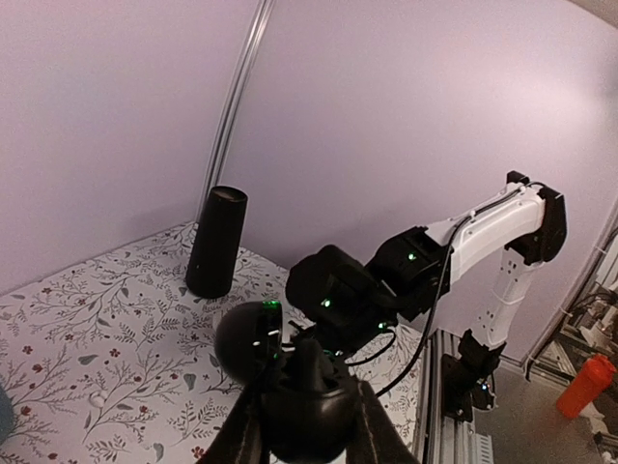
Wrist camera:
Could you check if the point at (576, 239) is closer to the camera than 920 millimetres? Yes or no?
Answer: yes
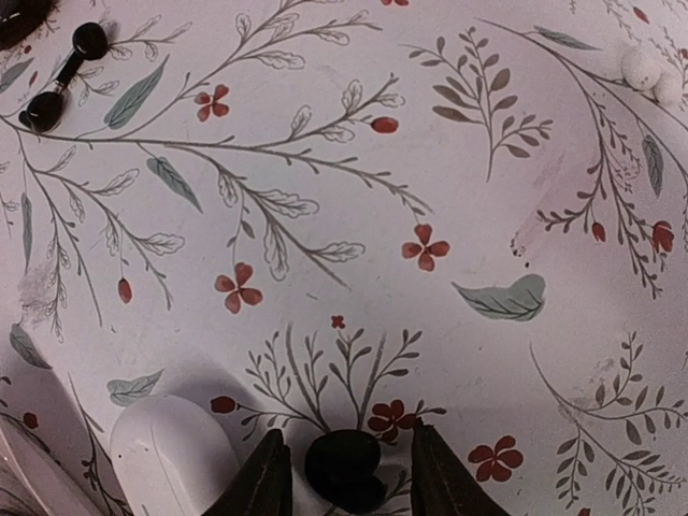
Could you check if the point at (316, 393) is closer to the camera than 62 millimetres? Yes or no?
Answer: no
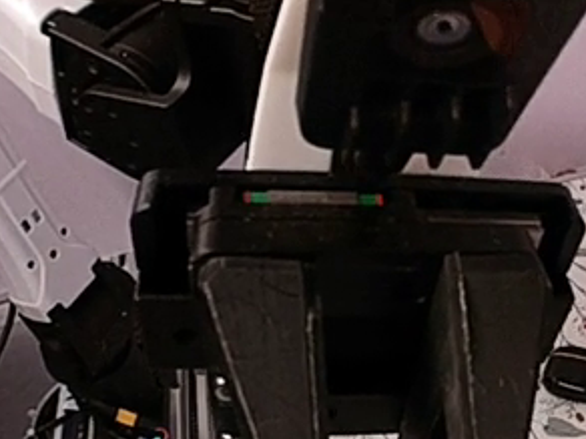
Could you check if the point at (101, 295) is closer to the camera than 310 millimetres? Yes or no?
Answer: no
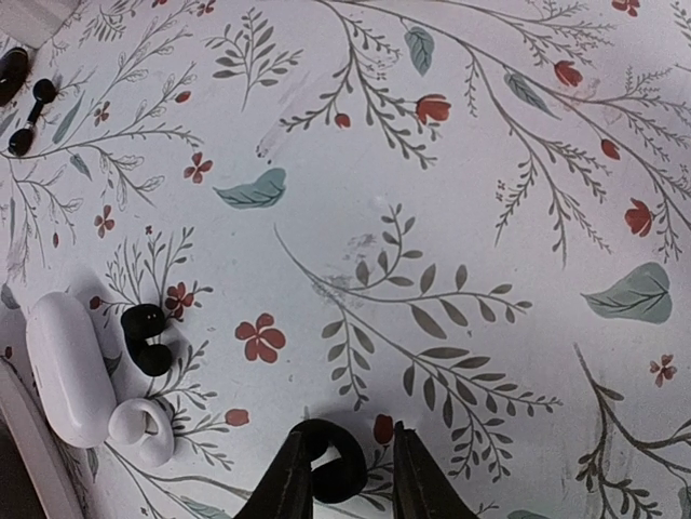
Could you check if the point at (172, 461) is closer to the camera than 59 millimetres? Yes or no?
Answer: no
